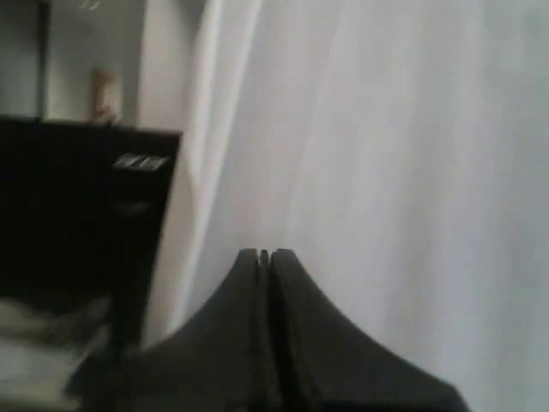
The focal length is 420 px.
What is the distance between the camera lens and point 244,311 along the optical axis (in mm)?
82

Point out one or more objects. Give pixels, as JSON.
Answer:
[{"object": "black panel", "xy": [78, 215]}]

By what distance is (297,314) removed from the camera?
0.081 m

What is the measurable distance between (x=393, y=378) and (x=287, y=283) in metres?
0.039

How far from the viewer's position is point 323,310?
0.282ft

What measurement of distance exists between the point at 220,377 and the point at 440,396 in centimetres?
2.9

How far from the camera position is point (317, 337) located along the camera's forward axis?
7.3 centimetres

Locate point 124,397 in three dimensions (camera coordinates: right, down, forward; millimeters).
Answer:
(-17, 25, 50)

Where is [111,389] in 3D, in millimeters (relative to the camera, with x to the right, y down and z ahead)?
(-20, 25, 53)

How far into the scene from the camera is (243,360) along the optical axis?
0.209 ft

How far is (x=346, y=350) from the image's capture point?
0.069 meters

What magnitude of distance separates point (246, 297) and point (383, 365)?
0.105 feet

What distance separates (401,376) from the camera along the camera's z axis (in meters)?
0.062

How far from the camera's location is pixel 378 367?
6.3 centimetres
